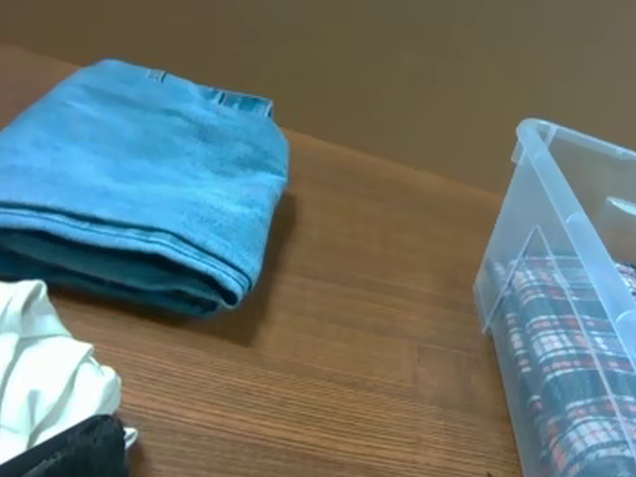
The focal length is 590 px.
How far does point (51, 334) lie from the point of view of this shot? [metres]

About 0.29 metres.

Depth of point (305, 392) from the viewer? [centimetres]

That's 33 centimetres.

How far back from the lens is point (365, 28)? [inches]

Depth: 21 inches.

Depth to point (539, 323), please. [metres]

Approximately 0.30 metres.

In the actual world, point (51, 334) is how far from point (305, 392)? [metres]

Estimated: 0.13 metres.

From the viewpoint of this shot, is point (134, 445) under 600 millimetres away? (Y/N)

Y

